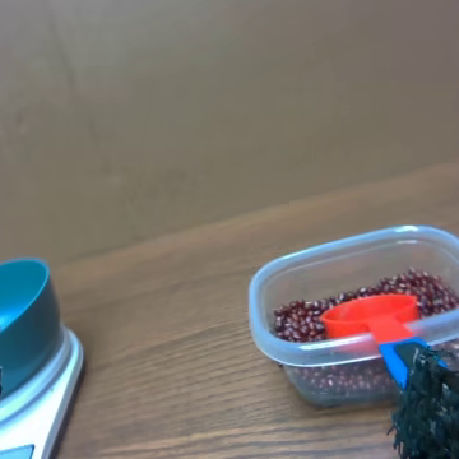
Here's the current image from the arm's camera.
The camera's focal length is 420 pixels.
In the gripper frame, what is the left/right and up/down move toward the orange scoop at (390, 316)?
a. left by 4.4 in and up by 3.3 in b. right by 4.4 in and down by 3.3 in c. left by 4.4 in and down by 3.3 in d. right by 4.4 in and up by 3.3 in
b

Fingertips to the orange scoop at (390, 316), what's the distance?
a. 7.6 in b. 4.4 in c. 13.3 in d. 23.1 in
a

